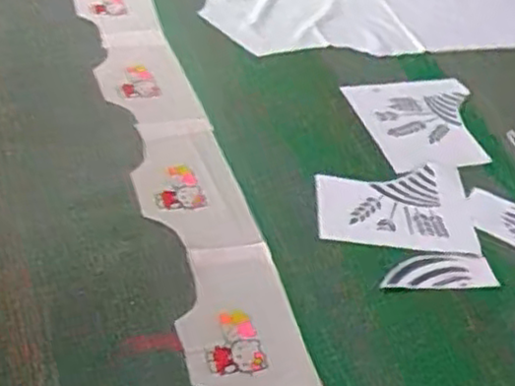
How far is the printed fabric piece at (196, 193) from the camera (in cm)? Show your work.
Edge pixels: (157, 124), (214, 248)
Physical size ≈ 18.6 cm
Size in the image = √((214 − 157)² + (248 − 124)²) = 136 px
Focal length ≈ 690 px
Depth = focal length × physical size ÷ size in the image = 690 × 18.6 ÷ 136 = 94.4 cm
